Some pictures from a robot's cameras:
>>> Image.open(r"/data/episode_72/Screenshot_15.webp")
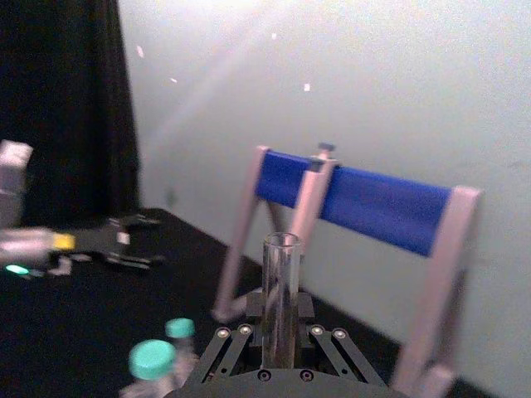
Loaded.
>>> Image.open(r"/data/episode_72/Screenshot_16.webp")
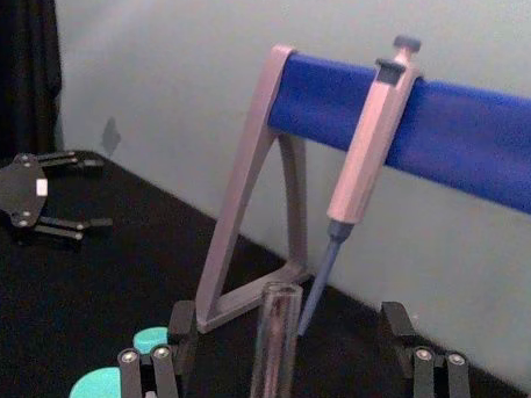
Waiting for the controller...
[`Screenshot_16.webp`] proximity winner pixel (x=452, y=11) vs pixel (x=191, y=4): Pixel (x=452, y=11)
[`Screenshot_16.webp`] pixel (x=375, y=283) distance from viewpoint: 20.4 inches
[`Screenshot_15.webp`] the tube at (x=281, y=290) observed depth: 5.5 inches
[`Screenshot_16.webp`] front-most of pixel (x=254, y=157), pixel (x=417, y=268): Pixel (x=254, y=157)
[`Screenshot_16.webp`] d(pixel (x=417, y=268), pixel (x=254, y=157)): 8.3 inches
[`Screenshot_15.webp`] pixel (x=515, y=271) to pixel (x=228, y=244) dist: 22.0 inches
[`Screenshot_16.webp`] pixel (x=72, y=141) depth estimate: 38.5 inches
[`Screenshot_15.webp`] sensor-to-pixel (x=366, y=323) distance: 20.8 inches
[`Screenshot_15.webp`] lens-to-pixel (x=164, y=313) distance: 21.2 inches
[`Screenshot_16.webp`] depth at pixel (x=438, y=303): 18.5 inches
